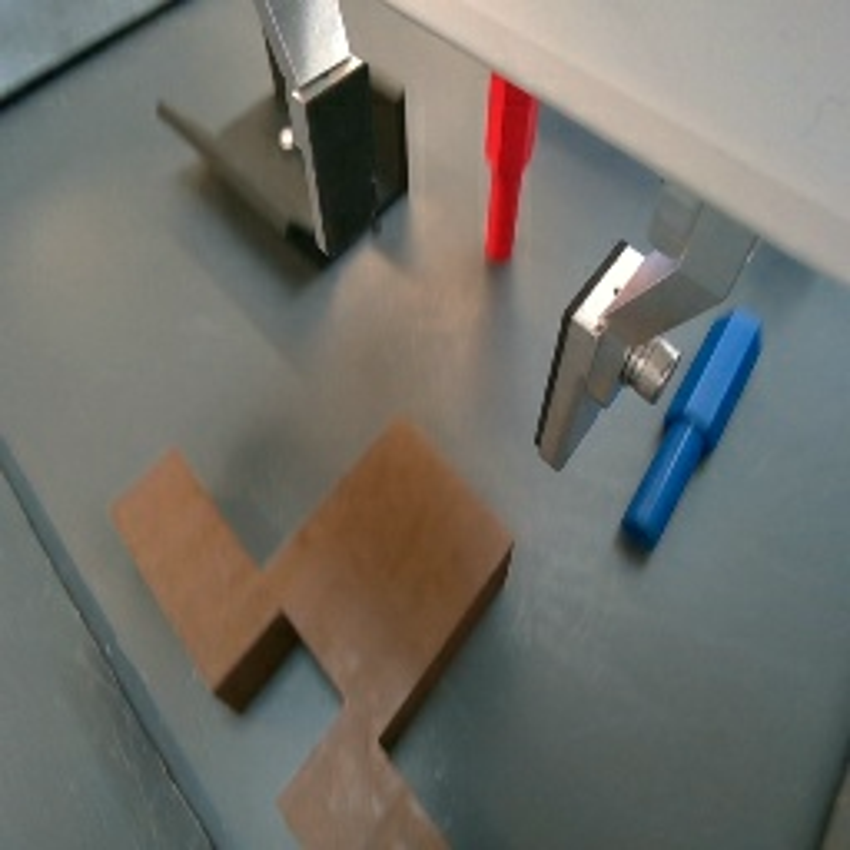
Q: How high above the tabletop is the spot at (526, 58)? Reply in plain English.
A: The spot at (526, 58) is 0.163 metres above the tabletop.
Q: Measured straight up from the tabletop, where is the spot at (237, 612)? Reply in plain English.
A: Relative to the tabletop, the height of the spot at (237, 612) is 0.030 metres.
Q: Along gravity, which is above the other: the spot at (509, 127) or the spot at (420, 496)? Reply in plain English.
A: Of the spot at (509, 127) and the spot at (420, 496), the spot at (509, 127) is higher.
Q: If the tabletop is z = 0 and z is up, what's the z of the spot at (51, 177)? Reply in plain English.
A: The spot at (51, 177) is 0.000 metres above the tabletop.
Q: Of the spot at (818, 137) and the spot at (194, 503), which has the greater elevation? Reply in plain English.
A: Of the spot at (818, 137) and the spot at (194, 503), the spot at (818, 137) is higher.
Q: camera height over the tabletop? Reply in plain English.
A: The lens's height over the tabletop is 0.205 metres.
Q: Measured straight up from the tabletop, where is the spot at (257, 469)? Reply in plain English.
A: Measured up from the tabletop, the spot at (257, 469) is at 0.000 metres.
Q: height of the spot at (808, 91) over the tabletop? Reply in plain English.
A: Measured up from the tabletop, the spot at (808, 91) is at 0.173 metres.
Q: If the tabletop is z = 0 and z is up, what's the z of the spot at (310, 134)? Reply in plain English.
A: The spot at (310, 134) is 0.118 metres above the tabletop.
